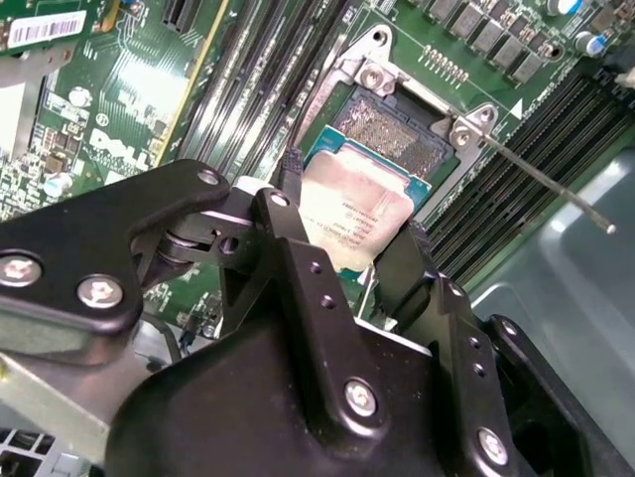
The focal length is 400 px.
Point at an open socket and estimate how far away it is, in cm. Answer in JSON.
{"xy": [392, 134], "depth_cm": 16.7}
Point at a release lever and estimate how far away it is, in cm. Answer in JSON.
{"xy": [547, 183], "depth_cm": 13.0}
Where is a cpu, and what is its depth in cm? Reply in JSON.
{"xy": [356, 222], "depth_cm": 14.6}
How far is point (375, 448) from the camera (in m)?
0.063
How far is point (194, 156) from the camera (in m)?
0.172
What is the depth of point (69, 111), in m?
0.165
